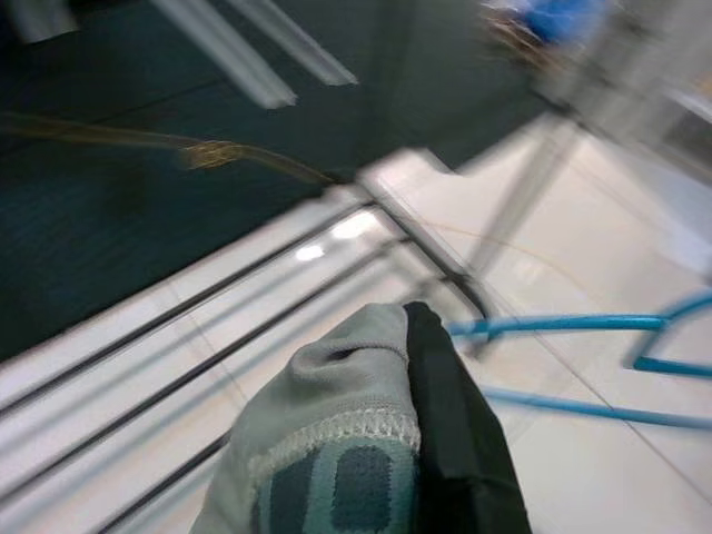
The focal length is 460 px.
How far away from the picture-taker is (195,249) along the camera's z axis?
0.869 m

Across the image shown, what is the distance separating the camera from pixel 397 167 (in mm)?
1110

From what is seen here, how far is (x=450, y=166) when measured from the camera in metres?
1.146

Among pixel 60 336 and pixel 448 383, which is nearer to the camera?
pixel 448 383

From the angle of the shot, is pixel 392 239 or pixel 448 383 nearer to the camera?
pixel 448 383

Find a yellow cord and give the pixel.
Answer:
(210, 155)

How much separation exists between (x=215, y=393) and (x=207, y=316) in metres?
0.145

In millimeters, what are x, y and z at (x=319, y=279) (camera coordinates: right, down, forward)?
(-87, 32, 893)

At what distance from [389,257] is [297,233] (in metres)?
0.202

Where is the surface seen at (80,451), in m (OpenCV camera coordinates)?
(-0.359, 0.238, 0.562)

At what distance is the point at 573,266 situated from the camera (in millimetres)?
1047

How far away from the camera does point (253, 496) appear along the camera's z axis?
0.234ft

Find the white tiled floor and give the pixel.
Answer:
(580,467)

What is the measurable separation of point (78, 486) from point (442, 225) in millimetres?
823

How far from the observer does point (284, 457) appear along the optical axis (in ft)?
0.228

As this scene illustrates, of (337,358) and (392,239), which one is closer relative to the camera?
(337,358)

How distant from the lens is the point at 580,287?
3.342 ft

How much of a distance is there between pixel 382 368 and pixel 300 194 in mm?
936

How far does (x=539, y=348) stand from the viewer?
91.5 centimetres
